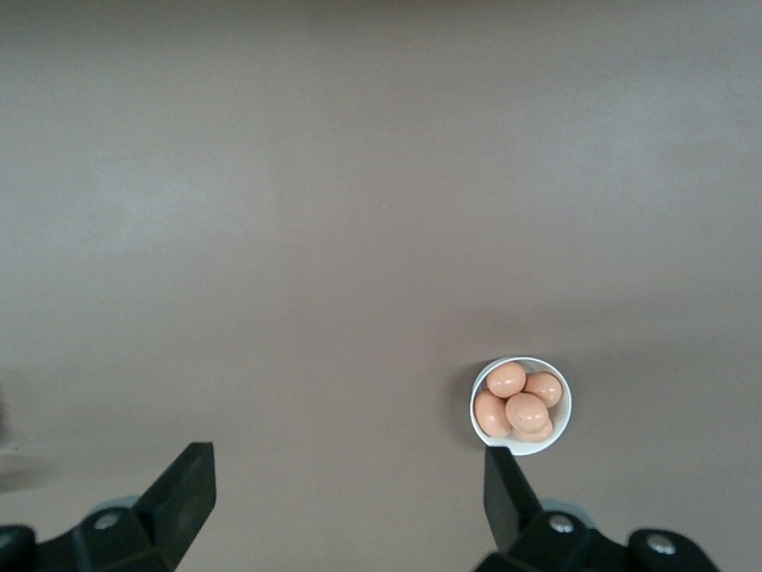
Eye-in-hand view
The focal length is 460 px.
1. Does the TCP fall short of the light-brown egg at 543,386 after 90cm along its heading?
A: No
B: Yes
A
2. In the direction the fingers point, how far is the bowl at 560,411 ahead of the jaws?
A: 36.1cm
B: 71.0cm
A
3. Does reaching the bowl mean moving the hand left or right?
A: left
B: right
B
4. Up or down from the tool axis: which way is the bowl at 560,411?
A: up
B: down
B
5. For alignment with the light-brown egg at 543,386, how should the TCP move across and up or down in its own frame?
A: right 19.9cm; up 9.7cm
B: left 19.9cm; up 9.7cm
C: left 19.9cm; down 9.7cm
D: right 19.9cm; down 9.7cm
D
